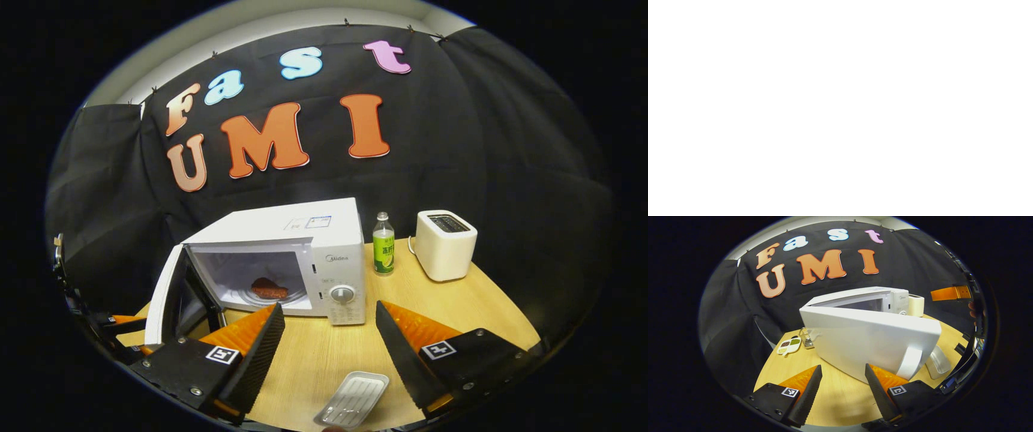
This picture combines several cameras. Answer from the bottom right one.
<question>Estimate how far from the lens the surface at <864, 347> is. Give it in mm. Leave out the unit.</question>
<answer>162</answer>
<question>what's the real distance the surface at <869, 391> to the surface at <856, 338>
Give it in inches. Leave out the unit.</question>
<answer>9</answer>
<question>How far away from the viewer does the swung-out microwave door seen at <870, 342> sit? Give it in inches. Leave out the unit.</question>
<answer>6</answer>
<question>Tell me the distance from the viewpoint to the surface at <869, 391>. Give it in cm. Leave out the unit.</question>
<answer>23</answer>
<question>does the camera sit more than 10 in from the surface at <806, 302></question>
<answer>yes</answer>
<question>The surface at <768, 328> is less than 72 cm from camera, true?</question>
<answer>no</answer>
